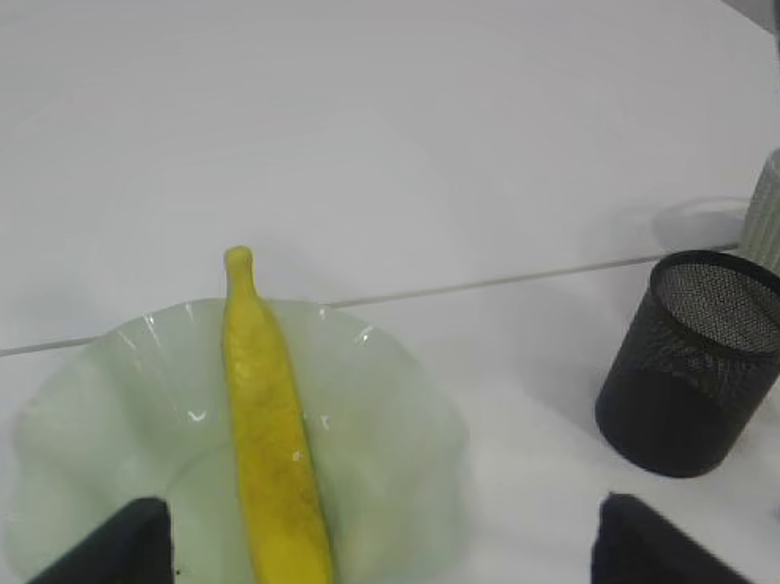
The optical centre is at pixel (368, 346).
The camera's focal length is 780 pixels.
Give the vector from the gripper fingertips to the banana in mm, in the camera frame with x right, y down, z forward.
Answer:
(-46, 39, 253)
